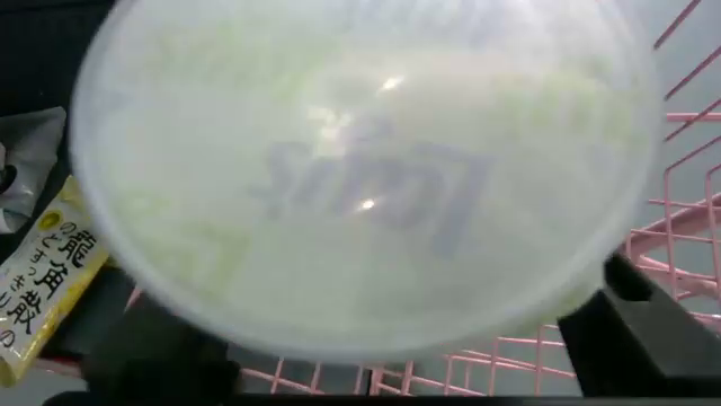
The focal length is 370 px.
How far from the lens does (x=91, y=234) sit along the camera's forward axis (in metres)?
0.405

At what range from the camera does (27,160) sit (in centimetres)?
47.8

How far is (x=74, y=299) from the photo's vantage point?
15.02 inches

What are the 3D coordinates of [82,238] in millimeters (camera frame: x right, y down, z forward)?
(-304, 37, 403)

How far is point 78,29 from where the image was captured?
1.185ft

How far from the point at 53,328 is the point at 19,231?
0.516ft

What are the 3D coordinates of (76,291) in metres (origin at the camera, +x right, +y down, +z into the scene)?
(-0.293, 0.089, 0.380)

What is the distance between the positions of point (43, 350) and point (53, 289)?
0.063 metres

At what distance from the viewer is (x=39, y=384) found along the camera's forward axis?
0.856 meters

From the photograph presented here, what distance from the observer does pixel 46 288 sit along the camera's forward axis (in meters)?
0.386

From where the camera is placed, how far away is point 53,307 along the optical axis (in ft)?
1.224

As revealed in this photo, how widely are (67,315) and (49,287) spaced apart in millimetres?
35

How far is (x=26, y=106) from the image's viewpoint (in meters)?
0.528

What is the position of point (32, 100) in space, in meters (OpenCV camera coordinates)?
(-0.453, -0.144, 0.508)

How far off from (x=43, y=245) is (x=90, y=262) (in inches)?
2.78

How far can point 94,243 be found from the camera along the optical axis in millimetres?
398

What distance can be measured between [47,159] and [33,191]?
48 millimetres
